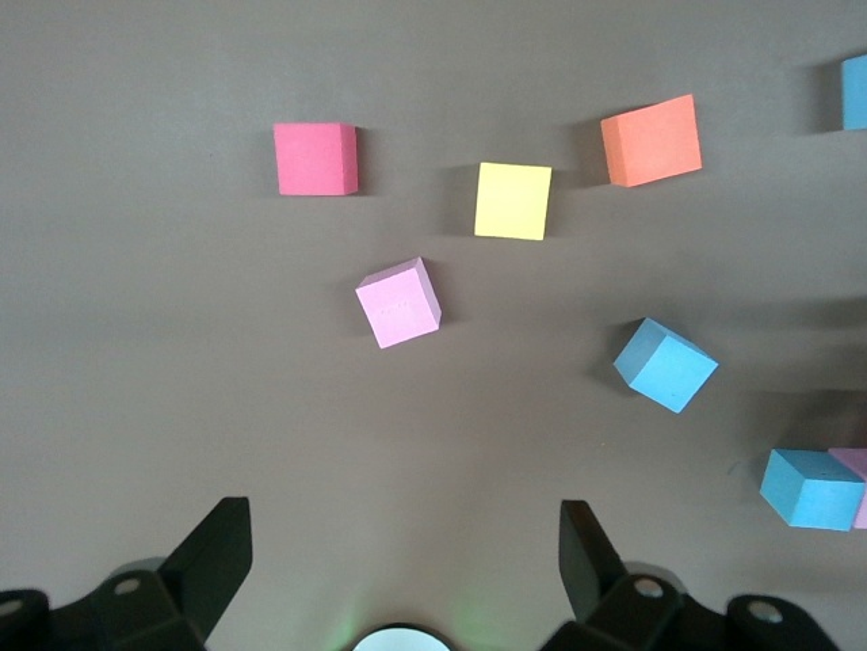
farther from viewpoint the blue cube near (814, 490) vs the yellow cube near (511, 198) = the blue cube
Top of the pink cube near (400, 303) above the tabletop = 6.1 cm
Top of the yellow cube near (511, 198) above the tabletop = 6.2 cm
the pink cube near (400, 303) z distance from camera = 49.0 cm
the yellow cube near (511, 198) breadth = 6.0 cm
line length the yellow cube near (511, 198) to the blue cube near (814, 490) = 43.1 cm
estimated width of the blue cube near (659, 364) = 7.8 cm
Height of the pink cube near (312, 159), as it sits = 6.0 cm
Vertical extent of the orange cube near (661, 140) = 6.2 cm
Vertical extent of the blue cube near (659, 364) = 6.2 cm
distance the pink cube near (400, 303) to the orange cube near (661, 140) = 26.4 cm
